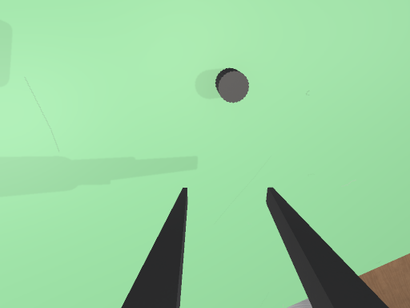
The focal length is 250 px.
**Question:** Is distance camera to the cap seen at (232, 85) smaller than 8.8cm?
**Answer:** no

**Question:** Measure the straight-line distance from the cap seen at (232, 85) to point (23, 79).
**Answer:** about 0.14m

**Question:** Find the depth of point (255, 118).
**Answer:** about 0.19m

